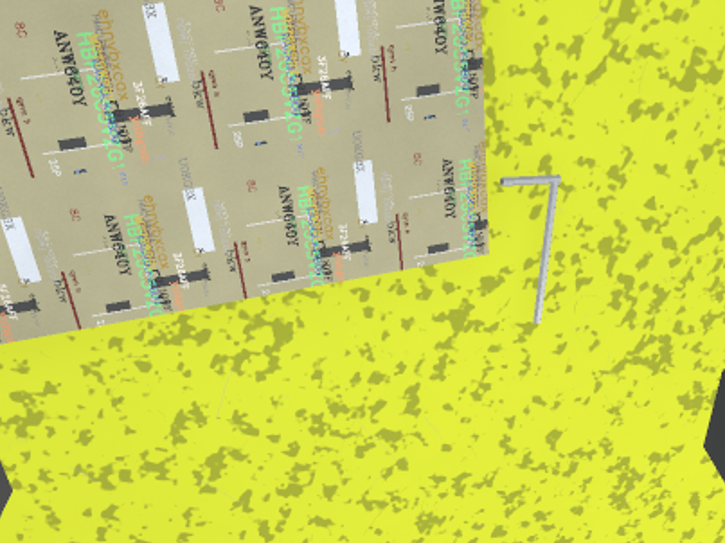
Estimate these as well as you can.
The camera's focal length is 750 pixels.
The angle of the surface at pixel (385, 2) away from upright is 90°.
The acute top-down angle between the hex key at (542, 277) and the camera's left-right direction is 89°.
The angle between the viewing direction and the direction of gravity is 26°.
